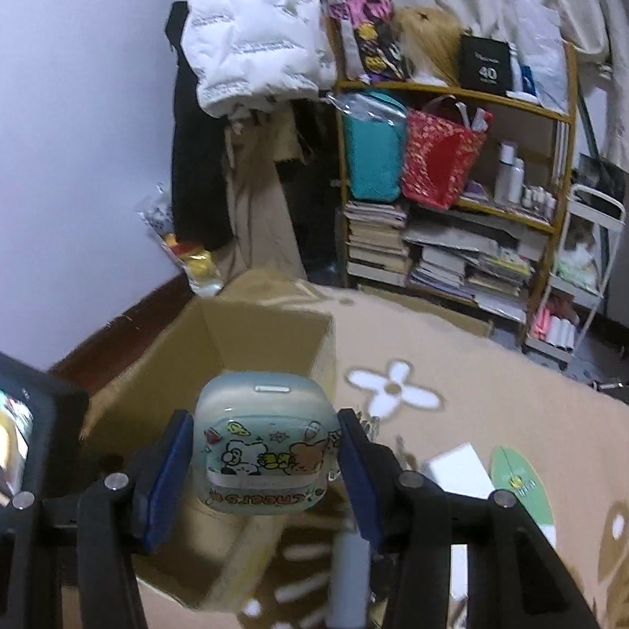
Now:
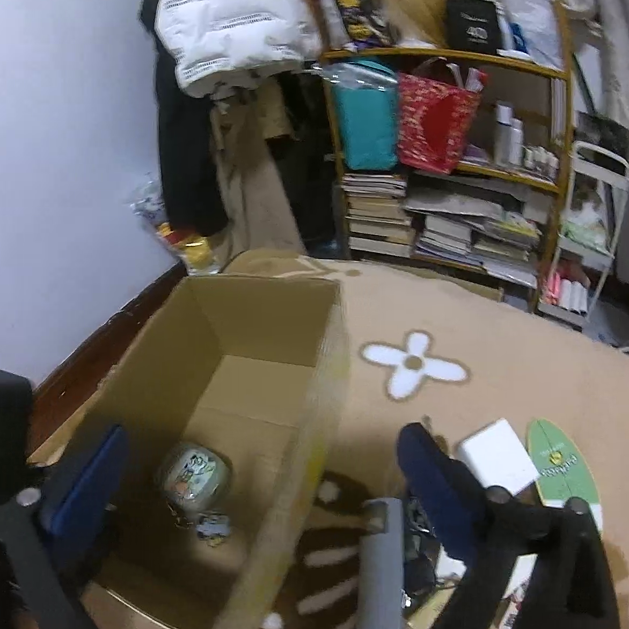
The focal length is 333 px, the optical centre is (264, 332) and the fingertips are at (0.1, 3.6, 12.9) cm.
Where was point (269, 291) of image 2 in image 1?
[269, 319]
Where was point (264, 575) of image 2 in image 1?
[250, 561]
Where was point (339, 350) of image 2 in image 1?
[328, 374]
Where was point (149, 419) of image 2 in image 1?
[154, 420]
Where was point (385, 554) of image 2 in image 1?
[354, 553]
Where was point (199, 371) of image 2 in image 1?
[200, 380]
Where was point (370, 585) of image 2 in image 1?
[340, 579]
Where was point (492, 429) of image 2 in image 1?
[458, 452]
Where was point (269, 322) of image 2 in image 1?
[266, 344]
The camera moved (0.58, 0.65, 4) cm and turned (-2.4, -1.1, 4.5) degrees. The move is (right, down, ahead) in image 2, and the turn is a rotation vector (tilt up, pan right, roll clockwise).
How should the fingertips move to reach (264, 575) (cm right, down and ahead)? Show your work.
In image 1: (250, 561)
Lens distortion: too large to triangulate
Depth: about 13.9 cm
Right of the camera: about 0.0 cm
Down from the camera: about 12.7 cm
Offset = (right, down, depth) - fingertips = (0.0, 12.7, 13.9) - (0.1, 3.6, 12.9) = (-0.1, 9.1, 1.0) cm
Would closing now pinch that exact spot? no
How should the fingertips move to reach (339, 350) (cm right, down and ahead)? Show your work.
In image 1: (328, 374)
Lens distortion: small
With the camera's turn undone = (328, 374) rotated by (2.4, 1.1, -4.5) degrees = (337, 355)
Shift in y = 355 - 350 = 5 px, too small to triangulate
Depth: about 24.0 cm
Right of the camera: about 5.6 cm
Down from the camera: about 1.4 cm
Offset = (right, down, depth) - fingertips = (5.6, 1.4, 24.0) - (0.1, 3.6, 12.9) = (5.5, -2.2, 11.1) cm
Would closing now pinch that exact spot? no
